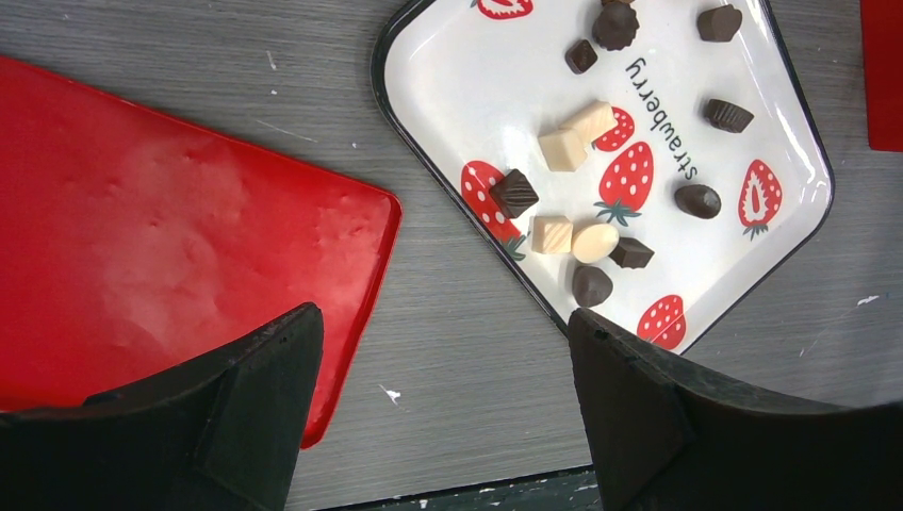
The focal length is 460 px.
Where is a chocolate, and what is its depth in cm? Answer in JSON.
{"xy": [512, 194], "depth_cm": 31.8}
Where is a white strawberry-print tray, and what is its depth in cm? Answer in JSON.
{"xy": [478, 87], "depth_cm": 30.3}
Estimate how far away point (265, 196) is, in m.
0.288
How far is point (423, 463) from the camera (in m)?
0.383
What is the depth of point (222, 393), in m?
0.084
